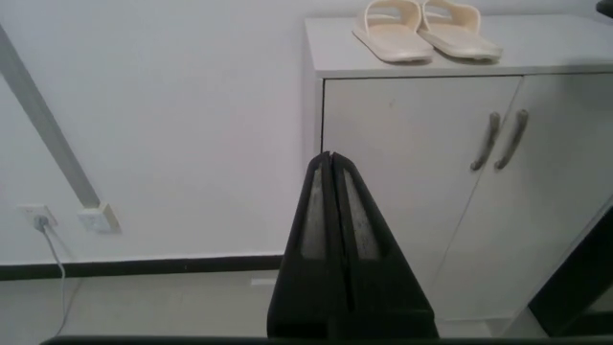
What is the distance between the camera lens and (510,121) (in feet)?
1.488

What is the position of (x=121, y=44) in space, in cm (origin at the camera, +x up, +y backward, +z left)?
(27.6, -63.5, 37.8)

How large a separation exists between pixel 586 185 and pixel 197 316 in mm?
1023

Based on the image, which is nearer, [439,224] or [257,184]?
[439,224]

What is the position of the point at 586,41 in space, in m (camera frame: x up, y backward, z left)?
(0.227, -0.508, -0.472)

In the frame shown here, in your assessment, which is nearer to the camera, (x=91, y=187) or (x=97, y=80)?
(x=97, y=80)

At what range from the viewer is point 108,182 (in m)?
0.826

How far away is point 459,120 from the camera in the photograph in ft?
1.462

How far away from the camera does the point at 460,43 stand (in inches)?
16.39

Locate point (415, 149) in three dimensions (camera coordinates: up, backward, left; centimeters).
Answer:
(4.4, -46.8, -16.8)

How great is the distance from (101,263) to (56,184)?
0.315 m

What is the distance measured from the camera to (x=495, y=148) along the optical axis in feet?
1.577

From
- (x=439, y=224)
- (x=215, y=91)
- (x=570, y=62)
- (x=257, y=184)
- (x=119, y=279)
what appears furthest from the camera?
(x=119, y=279)

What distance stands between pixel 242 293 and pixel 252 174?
427 mm

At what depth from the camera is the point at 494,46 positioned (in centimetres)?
40.3

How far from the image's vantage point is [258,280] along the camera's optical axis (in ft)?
3.425

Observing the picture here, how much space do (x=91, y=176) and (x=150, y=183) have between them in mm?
148

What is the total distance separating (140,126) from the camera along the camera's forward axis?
0.738 metres

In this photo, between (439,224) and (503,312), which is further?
(503,312)

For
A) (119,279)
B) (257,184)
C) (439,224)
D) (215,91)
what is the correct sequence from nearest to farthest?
(439,224) < (215,91) < (257,184) < (119,279)

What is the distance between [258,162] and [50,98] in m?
0.486

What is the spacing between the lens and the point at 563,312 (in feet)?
2.797

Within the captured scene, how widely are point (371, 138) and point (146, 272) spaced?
3.069 ft
